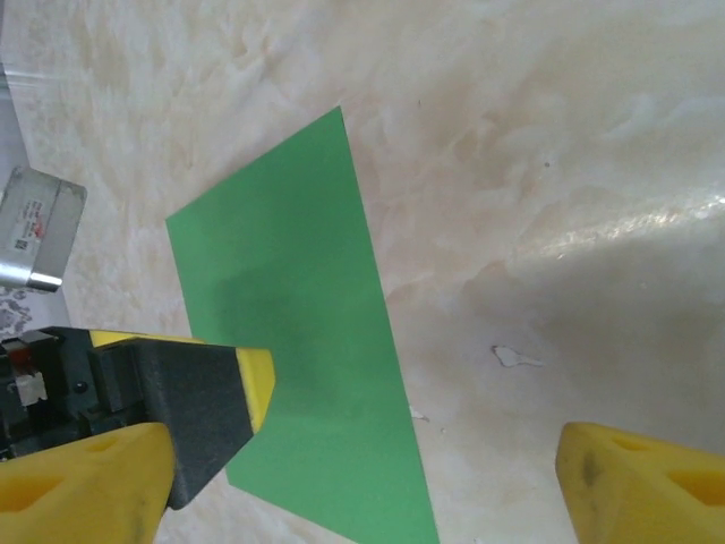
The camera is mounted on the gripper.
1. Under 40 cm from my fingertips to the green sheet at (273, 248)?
Yes.
